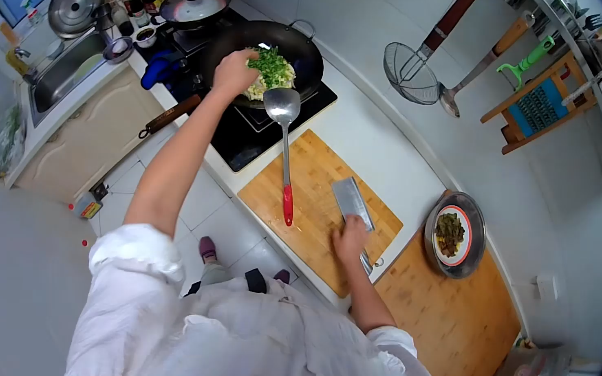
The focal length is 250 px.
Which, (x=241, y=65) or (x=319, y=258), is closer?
(x=241, y=65)

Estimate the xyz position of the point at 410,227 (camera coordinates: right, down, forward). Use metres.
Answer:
(0.360, 0.128, 0.758)

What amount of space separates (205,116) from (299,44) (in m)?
0.515

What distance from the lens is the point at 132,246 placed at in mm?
197

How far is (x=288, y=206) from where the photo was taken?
658 millimetres

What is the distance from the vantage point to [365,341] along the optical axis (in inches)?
10.18

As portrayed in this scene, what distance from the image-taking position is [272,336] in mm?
211

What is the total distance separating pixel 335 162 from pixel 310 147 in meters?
0.089

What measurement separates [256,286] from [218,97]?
1.073ft

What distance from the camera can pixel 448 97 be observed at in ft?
1.559

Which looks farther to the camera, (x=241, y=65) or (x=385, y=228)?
(x=385, y=228)

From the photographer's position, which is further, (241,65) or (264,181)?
(264,181)

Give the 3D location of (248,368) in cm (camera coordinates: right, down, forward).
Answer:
(-3.7, 14.8, 16.2)

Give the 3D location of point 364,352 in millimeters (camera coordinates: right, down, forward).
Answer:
(78, 184, 233)

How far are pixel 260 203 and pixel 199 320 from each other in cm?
50.4

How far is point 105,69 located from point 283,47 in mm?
725

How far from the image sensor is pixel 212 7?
0.716 m

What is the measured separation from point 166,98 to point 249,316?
0.746 meters

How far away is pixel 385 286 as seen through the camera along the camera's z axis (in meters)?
0.712

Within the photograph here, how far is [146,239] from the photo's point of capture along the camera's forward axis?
212 millimetres

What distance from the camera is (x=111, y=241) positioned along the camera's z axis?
0.191 metres
